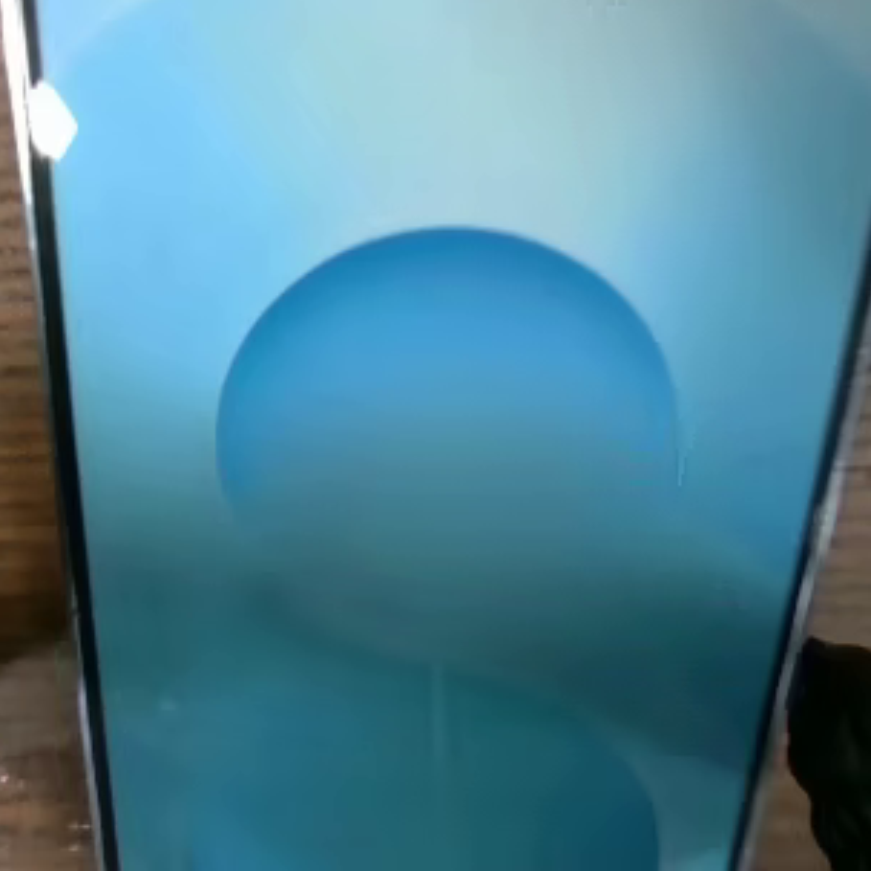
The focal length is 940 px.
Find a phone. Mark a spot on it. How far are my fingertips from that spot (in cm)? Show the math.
Where the fingertips would meet: at (369, 686), depth ≈ 9.5 cm
Phone: at (469, 136), depth ≈ 7.5 cm
Forward = object depth - fingertip depth = 7.5 - 9.5 = -2.0 cm
Right of the fingertips ≈ 0.8 cm
Down from the fingertips ≈ -5.1 cm
Total distance = √(forward² + right² + down²) = √((-2.0)² + 0.8² + (-5.1)²) = 5.5 cm
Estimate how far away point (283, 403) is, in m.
0.082
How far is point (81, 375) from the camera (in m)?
0.082
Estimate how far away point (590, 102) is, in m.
0.074
